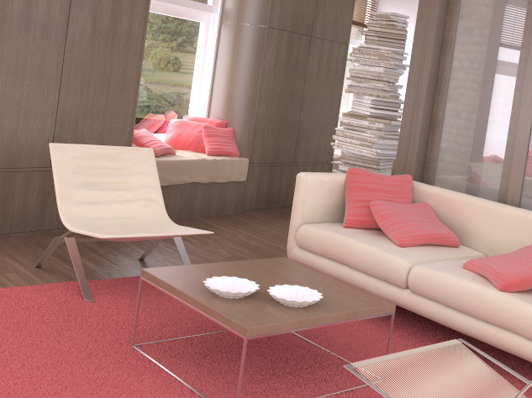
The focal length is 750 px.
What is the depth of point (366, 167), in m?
6.870
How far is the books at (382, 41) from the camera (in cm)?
687.7
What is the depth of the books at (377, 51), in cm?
687.3
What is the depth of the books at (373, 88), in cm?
690.7
